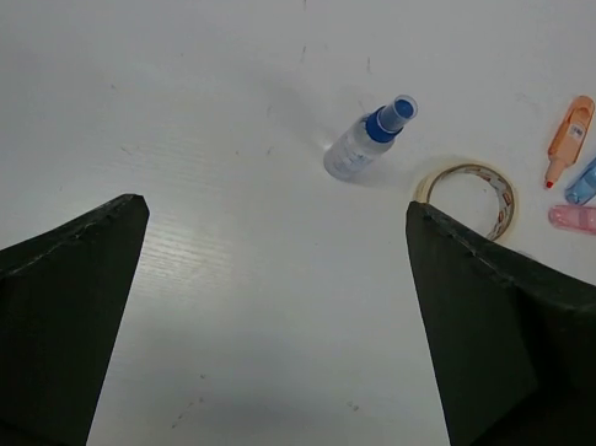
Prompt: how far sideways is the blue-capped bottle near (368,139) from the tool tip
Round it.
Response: From here, 6 cm right.

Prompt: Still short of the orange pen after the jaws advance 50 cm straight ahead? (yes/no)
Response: No

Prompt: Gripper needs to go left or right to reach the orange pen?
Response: Right.

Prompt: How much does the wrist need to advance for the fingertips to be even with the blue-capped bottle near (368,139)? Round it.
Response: The blue-capped bottle near (368,139): 14 cm.

